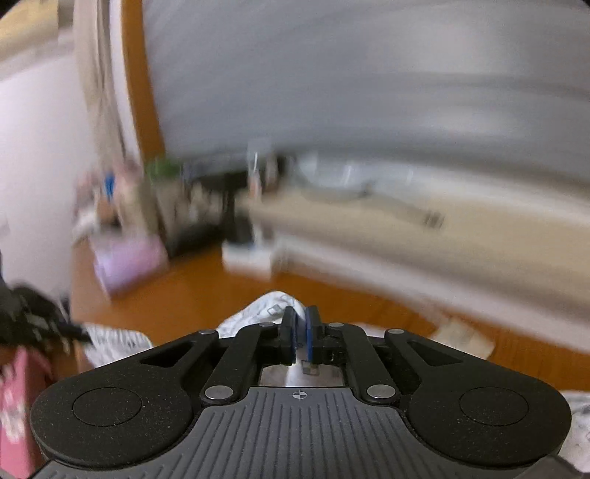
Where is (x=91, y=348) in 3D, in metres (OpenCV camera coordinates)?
(-0.232, 0.110, 0.226)

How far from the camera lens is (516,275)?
225 millimetres

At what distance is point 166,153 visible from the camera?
980 mm

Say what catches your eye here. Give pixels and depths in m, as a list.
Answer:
- orange wooden worktop (207, 291): 0.429 m
- blurred lilac box (129, 262): 0.464 m

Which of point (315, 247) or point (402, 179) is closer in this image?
point (402, 179)

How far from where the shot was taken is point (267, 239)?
49.2 cm

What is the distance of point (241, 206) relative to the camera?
491mm

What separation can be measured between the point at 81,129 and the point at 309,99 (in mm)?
1544

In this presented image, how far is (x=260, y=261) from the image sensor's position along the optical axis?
46.4 cm

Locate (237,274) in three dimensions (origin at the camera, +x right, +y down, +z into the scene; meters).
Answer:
(-0.109, 0.044, 0.467)

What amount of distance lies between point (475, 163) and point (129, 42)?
1.245 m

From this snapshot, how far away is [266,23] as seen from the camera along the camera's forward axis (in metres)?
0.417

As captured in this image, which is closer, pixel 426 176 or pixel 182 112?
pixel 426 176

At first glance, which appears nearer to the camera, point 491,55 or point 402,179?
point 491,55

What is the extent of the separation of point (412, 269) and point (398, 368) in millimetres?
311

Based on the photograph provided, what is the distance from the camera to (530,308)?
0.250 meters

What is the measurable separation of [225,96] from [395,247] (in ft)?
1.827

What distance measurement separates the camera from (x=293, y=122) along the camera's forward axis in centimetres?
49.9
